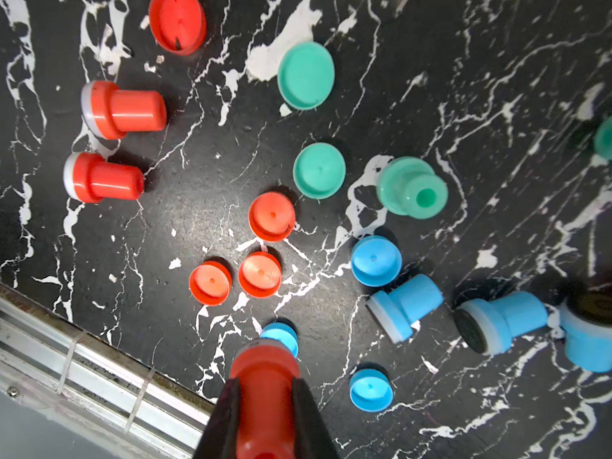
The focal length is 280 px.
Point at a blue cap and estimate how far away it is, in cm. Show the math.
Location: (370, 385)
Edges: (350, 390), (392, 390)
Span in the image = 392 - 350 = 42 px
Actual span ≈ 2.7 cm
Distance from the camera = focal length * actual span / span in the image = 280 * 2.7 / 42 = 18.0 cm
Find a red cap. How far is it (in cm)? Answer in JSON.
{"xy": [176, 11], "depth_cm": 13.3}
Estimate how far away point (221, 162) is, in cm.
15.4
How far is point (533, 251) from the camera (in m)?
0.14
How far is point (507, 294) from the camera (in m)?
0.15
